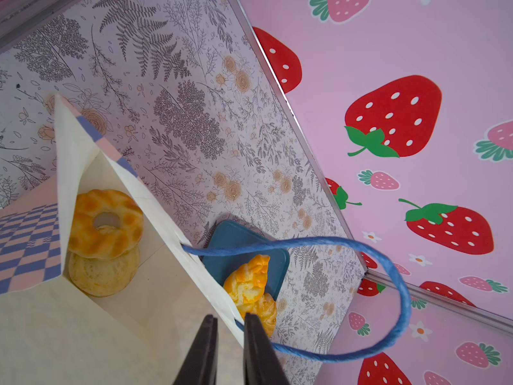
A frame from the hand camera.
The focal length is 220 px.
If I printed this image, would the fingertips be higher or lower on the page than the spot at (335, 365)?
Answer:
Higher
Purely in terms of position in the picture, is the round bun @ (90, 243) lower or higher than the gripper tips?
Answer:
Higher
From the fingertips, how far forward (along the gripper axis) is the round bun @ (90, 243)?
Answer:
Approx. 164 mm
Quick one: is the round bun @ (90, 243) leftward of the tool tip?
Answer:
Yes
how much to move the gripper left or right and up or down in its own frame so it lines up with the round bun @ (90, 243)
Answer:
Left: 187 mm and down: 86 mm
